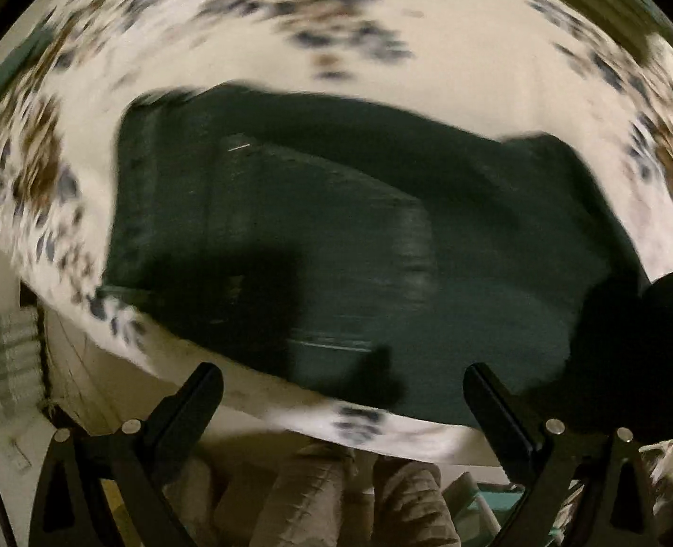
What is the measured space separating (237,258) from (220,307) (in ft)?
0.106

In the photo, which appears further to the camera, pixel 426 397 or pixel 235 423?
pixel 235 423

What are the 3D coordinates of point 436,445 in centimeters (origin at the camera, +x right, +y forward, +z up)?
(6.9, 16.5, -11.9)

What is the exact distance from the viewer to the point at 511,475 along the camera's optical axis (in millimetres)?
60

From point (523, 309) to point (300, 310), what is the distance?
14.2cm

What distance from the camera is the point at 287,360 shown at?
6.49 inches

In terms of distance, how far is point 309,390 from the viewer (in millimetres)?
164

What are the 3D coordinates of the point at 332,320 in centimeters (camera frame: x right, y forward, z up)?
(-0.2, 16.4, -2.7)

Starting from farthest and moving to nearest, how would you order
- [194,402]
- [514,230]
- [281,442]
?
[281,442] > [514,230] > [194,402]

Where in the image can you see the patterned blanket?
[293,43]

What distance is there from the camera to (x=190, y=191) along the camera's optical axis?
17.1 cm

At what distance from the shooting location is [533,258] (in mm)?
158

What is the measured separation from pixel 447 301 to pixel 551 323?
8.6cm

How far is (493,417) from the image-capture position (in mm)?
80

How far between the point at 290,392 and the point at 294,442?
730 millimetres

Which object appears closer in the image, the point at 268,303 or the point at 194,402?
the point at 194,402

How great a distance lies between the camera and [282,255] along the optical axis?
166 millimetres

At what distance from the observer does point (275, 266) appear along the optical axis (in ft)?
0.547
